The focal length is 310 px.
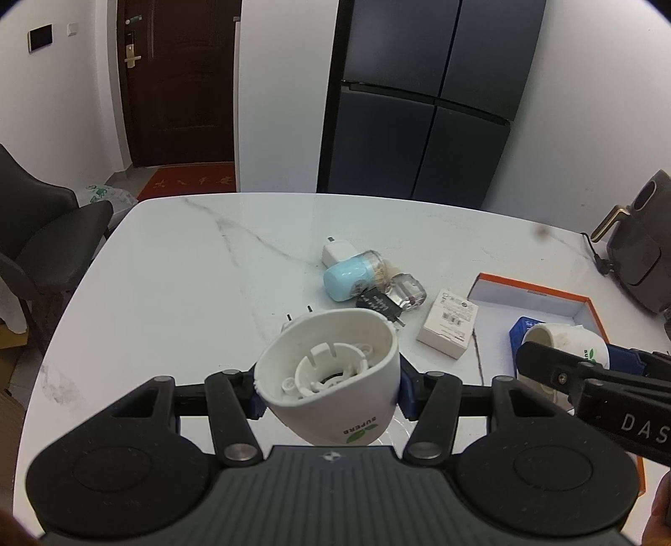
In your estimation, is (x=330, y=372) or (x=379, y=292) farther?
(x=379, y=292)

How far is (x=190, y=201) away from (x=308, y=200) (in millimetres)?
212

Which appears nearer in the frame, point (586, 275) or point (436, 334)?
point (436, 334)

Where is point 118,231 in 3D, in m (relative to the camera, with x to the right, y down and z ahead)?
(-0.361, -0.096, 0.429)

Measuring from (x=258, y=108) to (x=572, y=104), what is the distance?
1241 mm

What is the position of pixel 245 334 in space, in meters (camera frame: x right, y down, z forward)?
(-0.099, 0.051, 0.336)

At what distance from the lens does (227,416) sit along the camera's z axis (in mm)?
76

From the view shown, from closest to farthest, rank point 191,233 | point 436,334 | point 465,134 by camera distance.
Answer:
point 436,334
point 191,233
point 465,134

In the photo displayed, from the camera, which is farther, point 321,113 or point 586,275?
point 321,113

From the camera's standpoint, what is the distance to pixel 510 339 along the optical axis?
0.371 metres

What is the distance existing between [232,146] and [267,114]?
1.072 meters

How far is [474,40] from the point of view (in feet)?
2.835

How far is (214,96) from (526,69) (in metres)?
1.815

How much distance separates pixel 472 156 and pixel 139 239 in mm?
1375

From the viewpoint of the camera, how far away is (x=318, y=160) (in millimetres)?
1228

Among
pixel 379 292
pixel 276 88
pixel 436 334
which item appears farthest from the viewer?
pixel 276 88

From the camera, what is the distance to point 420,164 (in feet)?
4.244

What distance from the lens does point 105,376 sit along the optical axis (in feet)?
0.881

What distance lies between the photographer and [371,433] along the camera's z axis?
0.361ft

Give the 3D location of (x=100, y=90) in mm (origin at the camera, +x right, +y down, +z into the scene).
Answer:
(-1557, -1313, 1320)

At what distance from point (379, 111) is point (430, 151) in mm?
301

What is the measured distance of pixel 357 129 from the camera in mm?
1156

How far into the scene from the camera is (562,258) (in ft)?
1.766
